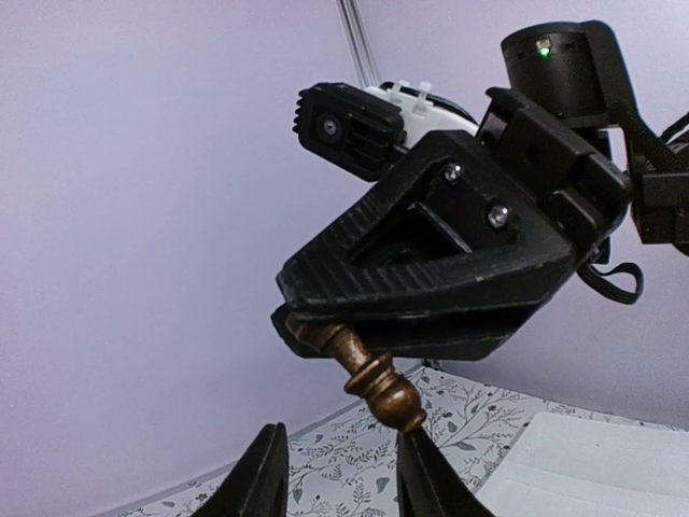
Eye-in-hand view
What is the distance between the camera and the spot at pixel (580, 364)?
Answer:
48.5 cm
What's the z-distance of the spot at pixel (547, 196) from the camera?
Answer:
10.3 cm
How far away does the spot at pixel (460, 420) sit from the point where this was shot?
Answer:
51.8 cm
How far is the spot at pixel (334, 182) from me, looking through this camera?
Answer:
67.4 cm
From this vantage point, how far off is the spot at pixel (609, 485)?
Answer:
28.3 cm
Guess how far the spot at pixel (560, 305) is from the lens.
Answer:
50.1 cm
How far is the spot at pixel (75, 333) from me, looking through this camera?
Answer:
43.0 cm
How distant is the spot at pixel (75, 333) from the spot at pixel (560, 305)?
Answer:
73.3 cm
